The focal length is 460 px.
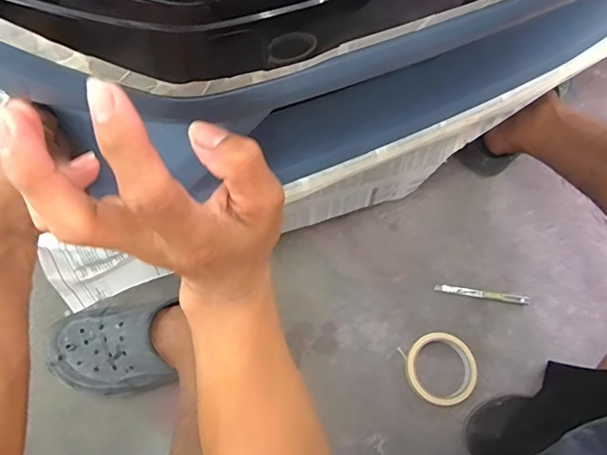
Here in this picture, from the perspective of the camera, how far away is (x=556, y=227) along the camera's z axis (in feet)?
2.473

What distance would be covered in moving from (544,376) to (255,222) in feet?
2.002

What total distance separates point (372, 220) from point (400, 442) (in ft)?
1.076

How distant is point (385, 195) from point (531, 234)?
0.258 metres

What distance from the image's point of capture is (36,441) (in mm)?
598

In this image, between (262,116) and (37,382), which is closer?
(262,116)

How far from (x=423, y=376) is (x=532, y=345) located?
17.7 cm

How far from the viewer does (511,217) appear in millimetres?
752

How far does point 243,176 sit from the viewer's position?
0.218 metres

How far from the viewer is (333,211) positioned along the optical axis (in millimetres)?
670

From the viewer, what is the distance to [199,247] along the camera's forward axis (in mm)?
209

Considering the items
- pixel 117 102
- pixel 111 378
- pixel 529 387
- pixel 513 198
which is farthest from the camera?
pixel 513 198

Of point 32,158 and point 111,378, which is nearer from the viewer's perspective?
point 32,158

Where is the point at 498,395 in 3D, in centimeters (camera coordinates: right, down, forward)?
(27.6, 23.8, 64.9)

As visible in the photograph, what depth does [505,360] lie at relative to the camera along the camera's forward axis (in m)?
0.670

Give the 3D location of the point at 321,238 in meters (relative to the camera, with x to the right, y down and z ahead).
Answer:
(0.028, 0.018, 0.730)

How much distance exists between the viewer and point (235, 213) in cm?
23.4

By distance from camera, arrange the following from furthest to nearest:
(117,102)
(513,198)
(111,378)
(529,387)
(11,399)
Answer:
(513,198)
(529,387)
(111,378)
(11,399)
(117,102)

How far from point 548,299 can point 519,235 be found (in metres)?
0.108

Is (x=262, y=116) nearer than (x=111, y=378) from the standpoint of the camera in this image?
Yes

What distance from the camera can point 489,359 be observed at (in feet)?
2.198

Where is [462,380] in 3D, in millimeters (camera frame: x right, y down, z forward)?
(227, 218, 654)

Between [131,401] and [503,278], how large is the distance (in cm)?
57.5
